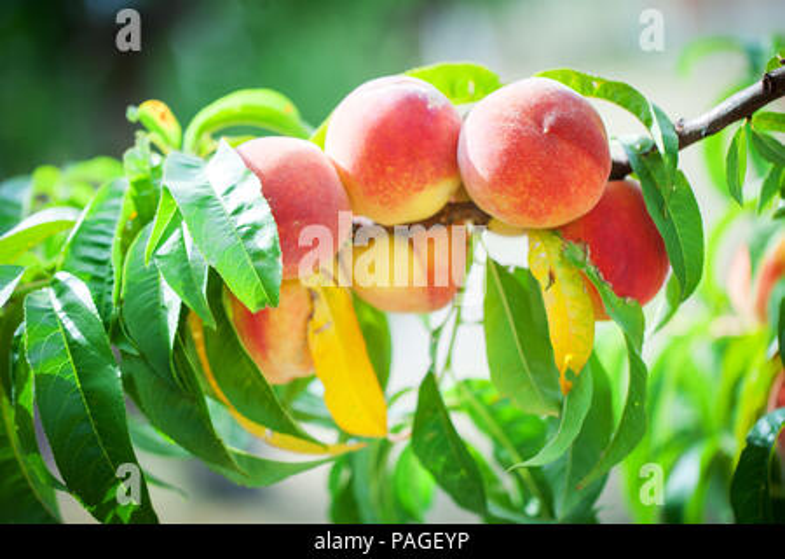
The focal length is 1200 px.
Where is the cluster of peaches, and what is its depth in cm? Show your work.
Pixel: (440, 168)
Edge pixels: (276, 220), (635, 186)
Span in the image = √((635 - 276)² + (220 - 186)²) = 361 px
Physical span ≈ 16.8 cm
Depth = focal length · physical span / span in the image = 1200 · 16.8 / 361 = 55.8 cm
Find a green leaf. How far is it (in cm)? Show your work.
Pixel: (81, 399)
Edge pixels: (54, 276), (116, 521)
Span in the image = √((116 - 54)² + (521 - 276)²) = 253 px
Physical span ≈ 11.2 cm
Depth = focal length · physical span / span in the image = 1200 · 11.2 / 253 = 53.1 cm
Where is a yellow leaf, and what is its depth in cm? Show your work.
Pixel: (252, 425)
Edge pixels: (189, 325), (334, 455)
Span in the image = √((334 - 189)² + (455 - 325)²) = 195 px
Physical span ≈ 9.5 cm
Depth = focal length · physical span / span in the image = 1200 · 9.5 / 195 = 58.5 cm
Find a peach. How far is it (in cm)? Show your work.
Pixel: (534, 154)
Edge pixels: (464, 123), (604, 187)
Span in the image = √((604 - 464)² + (187 - 123)²) = 154 px
Physical span ≈ 7.0 cm
Depth = focal length · physical span / span in the image = 1200 · 7.0 / 154 = 54.5 cm
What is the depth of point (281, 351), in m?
0.600
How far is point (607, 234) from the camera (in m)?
0.574
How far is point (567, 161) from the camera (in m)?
0.543
